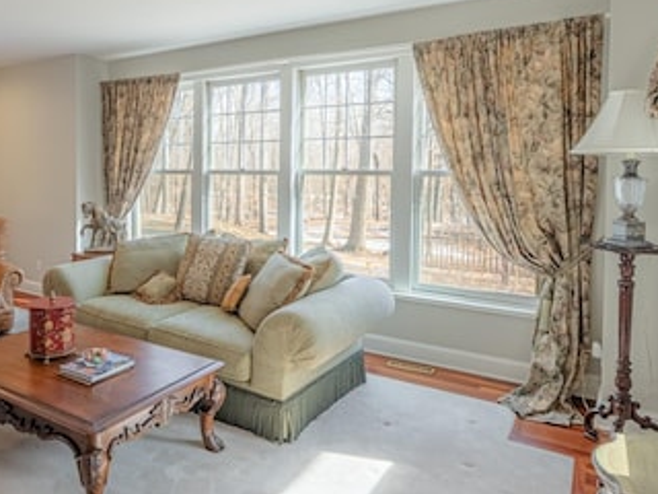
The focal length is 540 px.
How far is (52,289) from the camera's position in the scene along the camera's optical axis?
361 cm

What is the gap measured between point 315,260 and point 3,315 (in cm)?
266

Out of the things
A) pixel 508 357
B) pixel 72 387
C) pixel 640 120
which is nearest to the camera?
pixel 72 387

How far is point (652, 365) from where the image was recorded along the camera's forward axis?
3.38 meters

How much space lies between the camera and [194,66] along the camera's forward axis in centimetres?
482

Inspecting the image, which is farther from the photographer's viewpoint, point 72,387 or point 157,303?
point 157,303

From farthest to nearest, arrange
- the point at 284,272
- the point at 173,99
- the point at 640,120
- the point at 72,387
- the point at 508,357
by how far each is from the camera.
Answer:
1. the point at 173,99
2. the point at 508,357
3. the point at 284,272
4. the point at 640,120
5. the point at 72,387

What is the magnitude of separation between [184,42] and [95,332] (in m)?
2.89

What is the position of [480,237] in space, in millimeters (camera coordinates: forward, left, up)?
(4107, -994, 94)

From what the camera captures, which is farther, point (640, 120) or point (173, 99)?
point (173, 99)

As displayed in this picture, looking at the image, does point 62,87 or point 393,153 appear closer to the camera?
point 393,153

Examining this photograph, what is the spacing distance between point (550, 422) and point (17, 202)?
5.32 meters

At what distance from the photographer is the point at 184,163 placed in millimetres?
5188

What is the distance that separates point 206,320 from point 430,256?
1809 mm

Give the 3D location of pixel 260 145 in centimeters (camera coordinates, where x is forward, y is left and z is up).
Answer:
(479, 64, 92)

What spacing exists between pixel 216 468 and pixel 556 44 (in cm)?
312

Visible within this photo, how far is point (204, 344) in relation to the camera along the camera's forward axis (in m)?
3.00

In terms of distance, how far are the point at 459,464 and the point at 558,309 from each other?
1.28 metres

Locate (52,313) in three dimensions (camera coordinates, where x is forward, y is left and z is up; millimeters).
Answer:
(2526, 1374, -336)

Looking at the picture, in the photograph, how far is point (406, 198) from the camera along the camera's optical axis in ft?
13.9

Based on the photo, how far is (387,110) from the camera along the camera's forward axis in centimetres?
430

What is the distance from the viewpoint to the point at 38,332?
252 cm

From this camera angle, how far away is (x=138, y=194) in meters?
5.24
